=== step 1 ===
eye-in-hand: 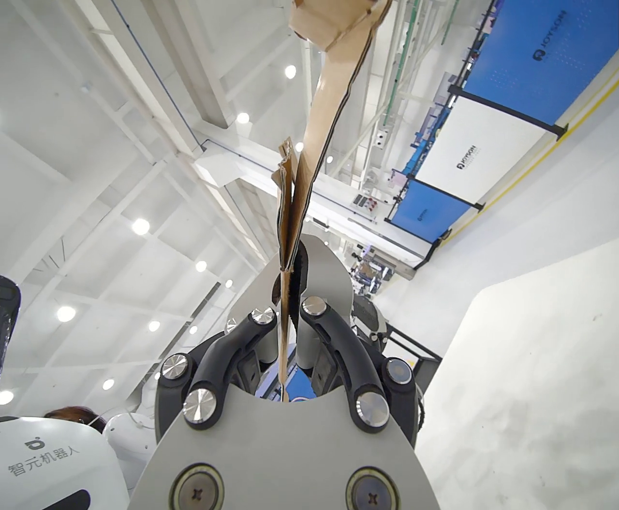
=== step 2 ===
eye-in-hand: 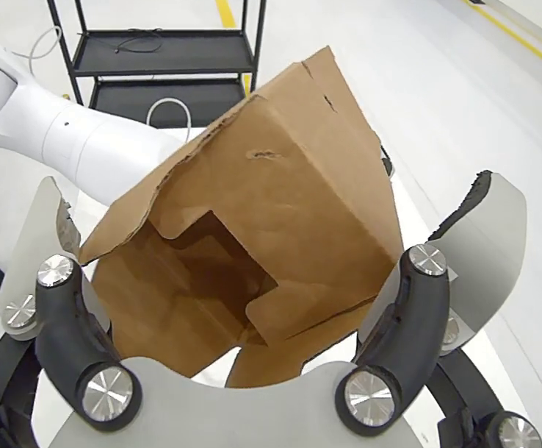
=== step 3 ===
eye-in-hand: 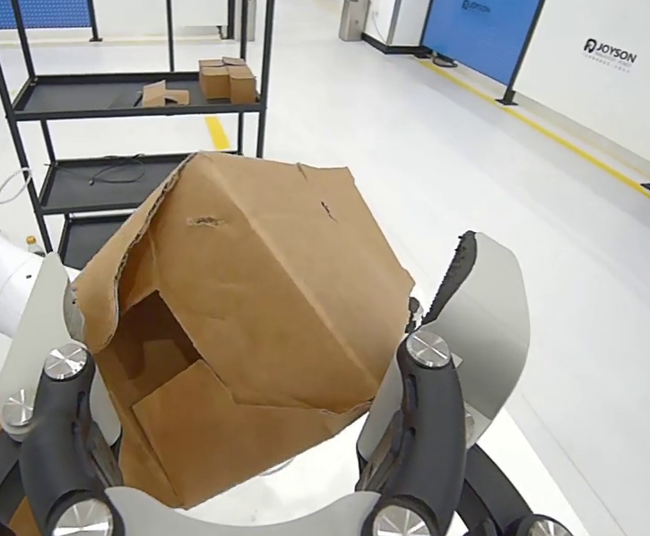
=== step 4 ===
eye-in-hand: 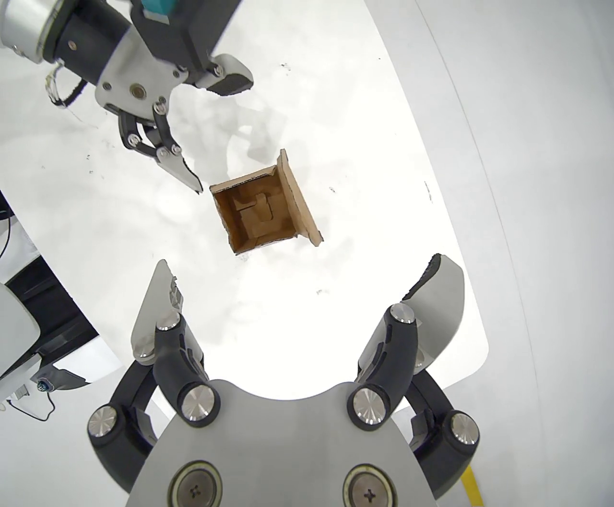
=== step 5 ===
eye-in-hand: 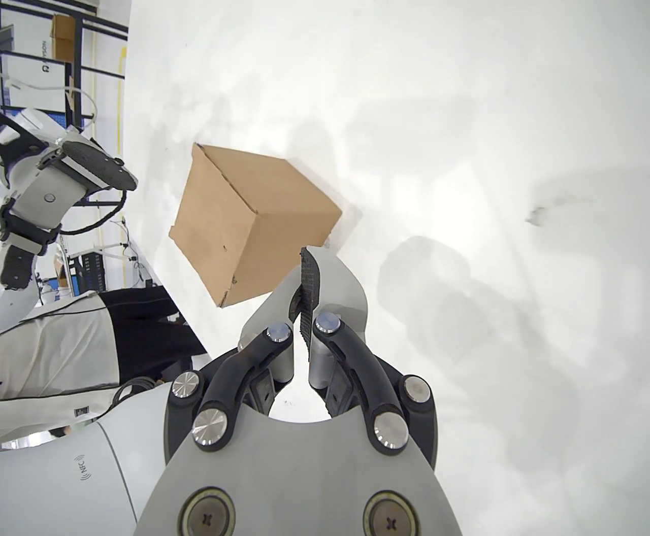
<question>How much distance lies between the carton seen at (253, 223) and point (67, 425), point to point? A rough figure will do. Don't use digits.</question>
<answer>One hundred one centimetres</answer>
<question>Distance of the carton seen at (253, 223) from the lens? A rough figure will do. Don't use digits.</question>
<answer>Thirteen centimetres</answer>
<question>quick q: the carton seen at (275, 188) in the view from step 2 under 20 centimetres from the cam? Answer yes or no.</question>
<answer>Yes</answer>
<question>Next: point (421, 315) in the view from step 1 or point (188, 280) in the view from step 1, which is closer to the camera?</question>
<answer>Point (421, 315) in the view from step 1</answer>
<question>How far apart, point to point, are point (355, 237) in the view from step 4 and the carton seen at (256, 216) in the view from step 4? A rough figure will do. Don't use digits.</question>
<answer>Fifteen centimetres</answer>
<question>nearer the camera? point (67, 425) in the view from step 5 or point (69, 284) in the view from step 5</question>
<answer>Point (67, 425) in the view from step 5</answer>
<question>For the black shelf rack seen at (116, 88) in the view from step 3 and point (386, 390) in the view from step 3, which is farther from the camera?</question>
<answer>The black shelf rack seen at (116, 88) in the view from step 3</answer>
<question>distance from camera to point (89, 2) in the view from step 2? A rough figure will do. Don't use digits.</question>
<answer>Two hundred one centimetres</answer>
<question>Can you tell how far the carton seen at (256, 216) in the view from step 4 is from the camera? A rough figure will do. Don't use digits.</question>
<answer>Thirty-four centimetres</answer>
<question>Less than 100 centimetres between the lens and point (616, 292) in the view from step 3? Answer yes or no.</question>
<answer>No</answer>
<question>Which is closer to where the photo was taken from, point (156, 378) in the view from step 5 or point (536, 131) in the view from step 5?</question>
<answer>Point (536, 131) in the view from step 5</answer>
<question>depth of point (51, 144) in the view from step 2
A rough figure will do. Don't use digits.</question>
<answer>Thirty-six centimetres</answer>
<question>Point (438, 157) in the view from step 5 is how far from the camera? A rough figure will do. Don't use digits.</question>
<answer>Fourteen centimetres</answer>
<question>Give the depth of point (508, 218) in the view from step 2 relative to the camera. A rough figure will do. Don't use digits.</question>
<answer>Nine centimetres</answer>
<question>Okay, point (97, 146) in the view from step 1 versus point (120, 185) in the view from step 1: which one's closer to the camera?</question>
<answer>Point (97, 146) in the view from step 1</answer>
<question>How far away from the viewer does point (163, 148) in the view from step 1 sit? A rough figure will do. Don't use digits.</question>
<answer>Three hundred eighteen centimetres</answer>
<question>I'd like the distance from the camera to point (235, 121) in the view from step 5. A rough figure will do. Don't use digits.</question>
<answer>Twenty-six centimetres</answer>
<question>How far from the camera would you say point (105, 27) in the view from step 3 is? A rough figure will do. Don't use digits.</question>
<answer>Three hundred thirty centimetres</answer>
